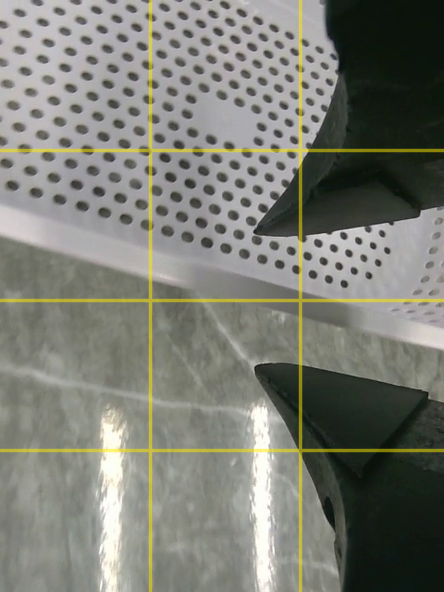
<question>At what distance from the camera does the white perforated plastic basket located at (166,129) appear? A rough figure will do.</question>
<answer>It's roughly 9 inches from the lens.</answer>
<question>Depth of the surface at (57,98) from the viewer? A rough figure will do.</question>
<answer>Its depth is about 8 inches.</answer>
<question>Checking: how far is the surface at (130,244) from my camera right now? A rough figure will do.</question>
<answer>I'd estimate 8 inches.</answer>
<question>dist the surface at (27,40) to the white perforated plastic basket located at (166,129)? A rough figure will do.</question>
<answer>Straight line: 3 inches.</answer>
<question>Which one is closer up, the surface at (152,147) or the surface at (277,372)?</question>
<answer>The surface at (277,372) is nearer the lens.</answer>
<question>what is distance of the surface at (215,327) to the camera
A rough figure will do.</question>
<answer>The surface at (215,327) sits about 8 inches away.</answer>
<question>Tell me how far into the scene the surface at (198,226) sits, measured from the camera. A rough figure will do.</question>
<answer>It's about 9 inches away.</answer>
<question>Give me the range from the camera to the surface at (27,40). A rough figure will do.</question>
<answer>Maybe 8 inches.</answer>
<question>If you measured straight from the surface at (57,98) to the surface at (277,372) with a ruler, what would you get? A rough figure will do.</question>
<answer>Looks like 7 inches.</answer>
